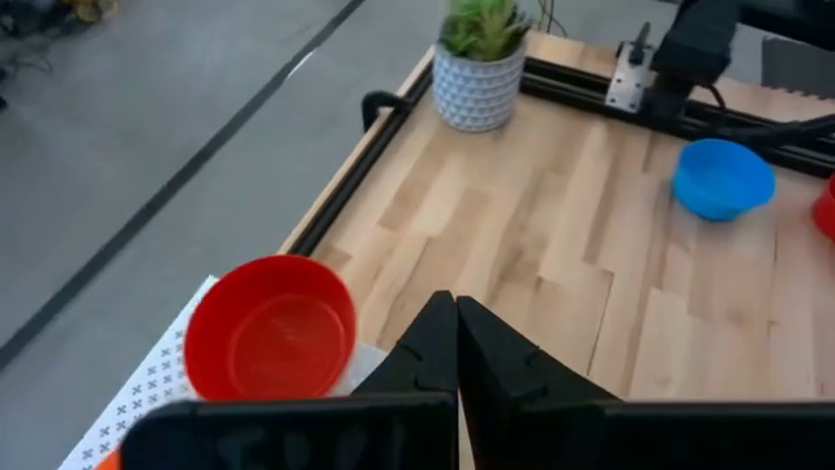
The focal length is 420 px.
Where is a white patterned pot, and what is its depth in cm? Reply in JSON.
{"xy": [474, 85], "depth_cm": 58.5}
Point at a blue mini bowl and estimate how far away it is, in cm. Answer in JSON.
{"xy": [723, 178], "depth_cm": 59.5}
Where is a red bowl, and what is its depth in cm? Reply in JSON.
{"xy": [270, 333], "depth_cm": 34.1}
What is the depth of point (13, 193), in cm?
172.0
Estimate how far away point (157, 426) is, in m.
0.035
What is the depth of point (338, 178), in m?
0.601
